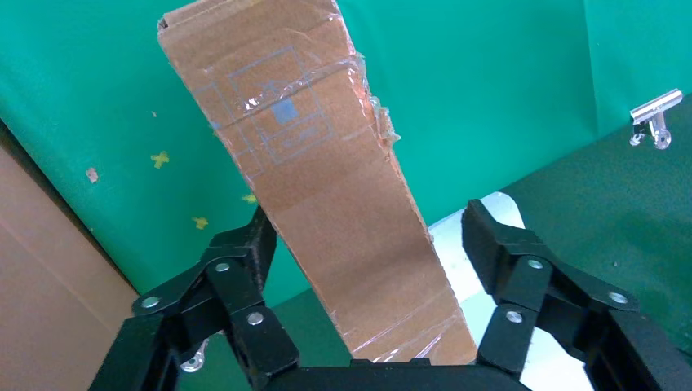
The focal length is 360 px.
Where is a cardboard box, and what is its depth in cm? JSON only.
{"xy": [265, 59], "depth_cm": 11.0}
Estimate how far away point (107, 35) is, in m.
0.27
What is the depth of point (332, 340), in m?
0.46
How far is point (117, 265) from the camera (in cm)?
33.7
